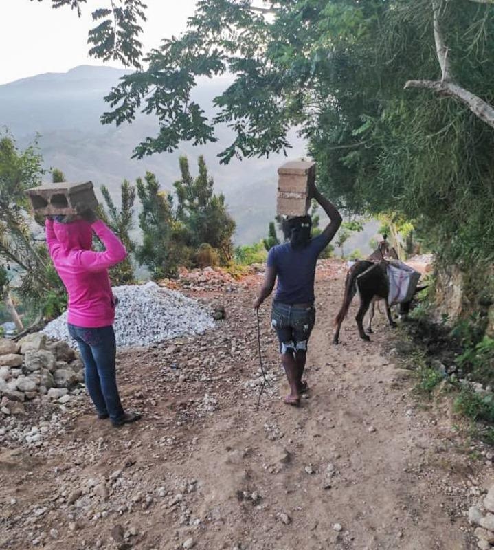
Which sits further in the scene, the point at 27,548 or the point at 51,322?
the point at 51,322

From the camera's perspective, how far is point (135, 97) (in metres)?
7.36

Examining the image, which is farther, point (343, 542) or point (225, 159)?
point (225, 159)

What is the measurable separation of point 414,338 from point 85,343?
408cm

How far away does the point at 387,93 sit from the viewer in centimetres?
532

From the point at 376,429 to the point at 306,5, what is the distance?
551cm

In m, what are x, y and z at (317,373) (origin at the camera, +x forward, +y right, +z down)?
(4.52, 0.75, 1.06)

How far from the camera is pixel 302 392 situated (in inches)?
161

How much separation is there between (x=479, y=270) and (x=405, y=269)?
0.87 m

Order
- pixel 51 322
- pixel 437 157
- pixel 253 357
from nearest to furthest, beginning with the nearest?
pixel 437 157 < pixel 253 357 < pixel 51 322

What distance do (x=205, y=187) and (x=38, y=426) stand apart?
11599mm

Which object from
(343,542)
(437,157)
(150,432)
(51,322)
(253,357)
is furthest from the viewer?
(51,322)

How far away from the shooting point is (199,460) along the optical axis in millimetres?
3172

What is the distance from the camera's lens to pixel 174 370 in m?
4.84

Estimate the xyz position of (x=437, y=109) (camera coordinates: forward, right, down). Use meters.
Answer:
(4.38, 1.98, -1.72)

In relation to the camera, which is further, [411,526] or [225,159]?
[225,159]

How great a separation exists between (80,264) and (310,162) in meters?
1.94

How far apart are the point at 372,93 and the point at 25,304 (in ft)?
37.8

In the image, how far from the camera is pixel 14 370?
13.8ft

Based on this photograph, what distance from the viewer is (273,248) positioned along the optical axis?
3.41 meters

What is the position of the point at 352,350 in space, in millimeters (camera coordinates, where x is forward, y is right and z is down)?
(5074, 1269, 916)

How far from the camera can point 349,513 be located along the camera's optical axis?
102 inches

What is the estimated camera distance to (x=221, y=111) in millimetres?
7066
